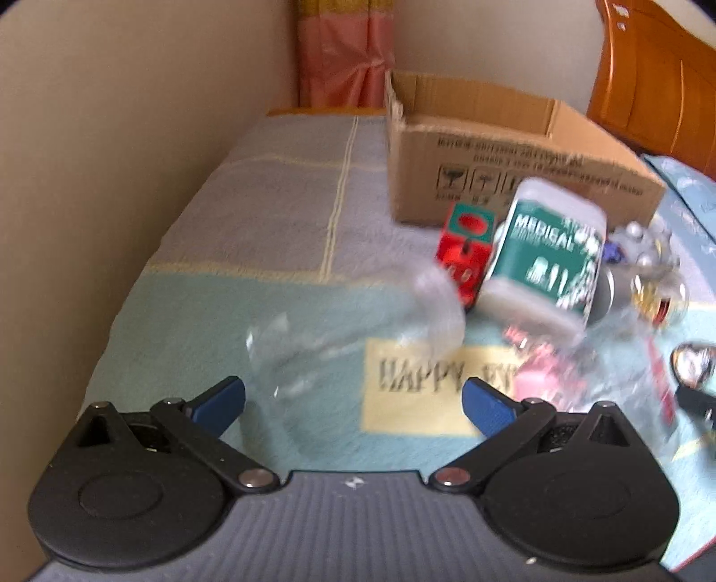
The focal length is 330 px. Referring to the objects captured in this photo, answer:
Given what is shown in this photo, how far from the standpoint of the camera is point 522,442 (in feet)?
0.227

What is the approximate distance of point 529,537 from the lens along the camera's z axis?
0.039m

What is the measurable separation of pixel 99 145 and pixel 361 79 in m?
0.635

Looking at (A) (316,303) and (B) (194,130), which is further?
(B) (194,130)

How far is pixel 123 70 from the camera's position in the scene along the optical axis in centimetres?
18.3

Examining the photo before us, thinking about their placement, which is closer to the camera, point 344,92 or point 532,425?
point 532,425

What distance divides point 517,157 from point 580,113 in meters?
1.114

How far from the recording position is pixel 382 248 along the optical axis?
0.726 ft

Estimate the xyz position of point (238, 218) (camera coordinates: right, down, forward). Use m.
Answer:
(-0.090, -0.062, 0.238)

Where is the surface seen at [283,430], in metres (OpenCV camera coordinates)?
(-0.033, 0.060, 0.142)

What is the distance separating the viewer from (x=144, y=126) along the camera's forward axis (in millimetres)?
238

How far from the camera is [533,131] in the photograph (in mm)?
379

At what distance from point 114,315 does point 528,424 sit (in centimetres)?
30.8

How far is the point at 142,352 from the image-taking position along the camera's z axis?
0.532ft

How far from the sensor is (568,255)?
0.486ft

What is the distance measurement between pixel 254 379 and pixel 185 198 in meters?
0.283

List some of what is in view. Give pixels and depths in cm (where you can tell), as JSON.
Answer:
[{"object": "red toy", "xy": [465, 250], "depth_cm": 15.7}, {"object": "pink curtain", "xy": [344, 53], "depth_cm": 60.1}, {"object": "blanket", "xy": [251, 215], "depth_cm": 24.1}, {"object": "open cardboard box", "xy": [514, 170], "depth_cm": 19.5}, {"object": "blurred clear plastic container", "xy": [358, 323]}]

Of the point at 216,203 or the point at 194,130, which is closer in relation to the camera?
the point at 216,203
